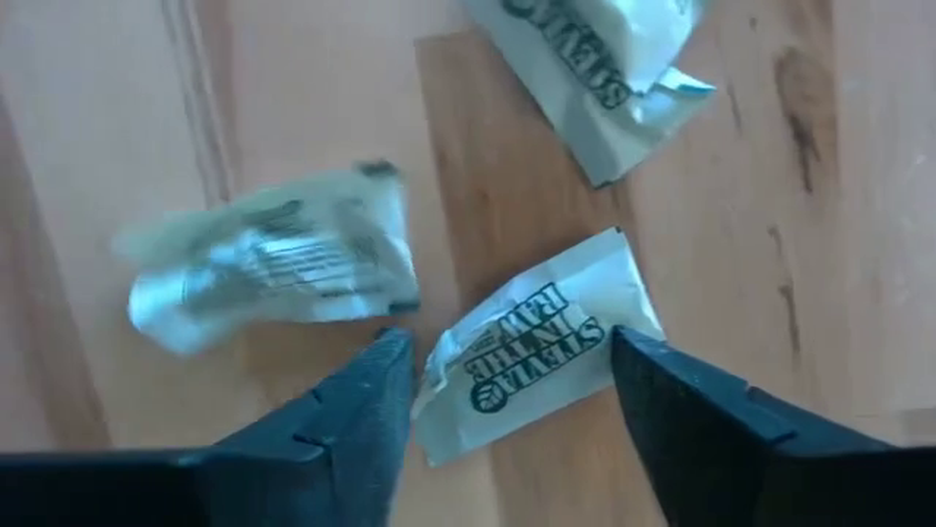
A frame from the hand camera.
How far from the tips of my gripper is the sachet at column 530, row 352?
1 cm.
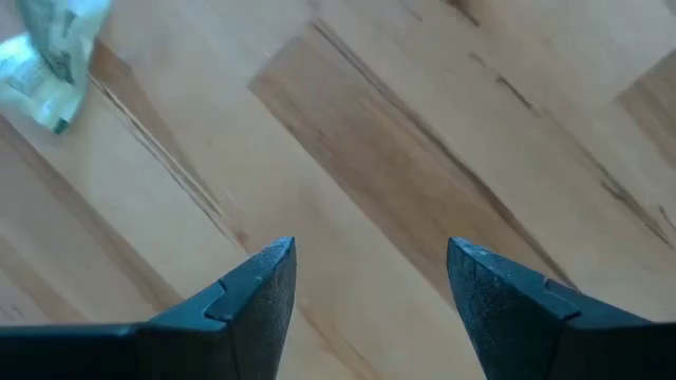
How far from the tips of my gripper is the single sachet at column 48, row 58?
15 cm.
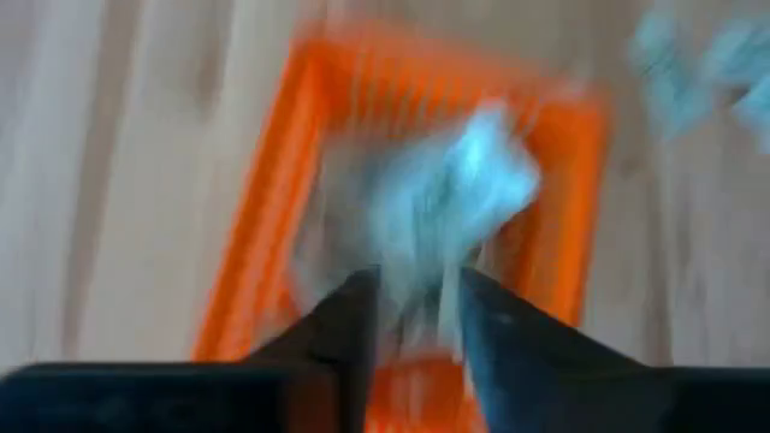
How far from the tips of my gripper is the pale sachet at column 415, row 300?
5 cm.
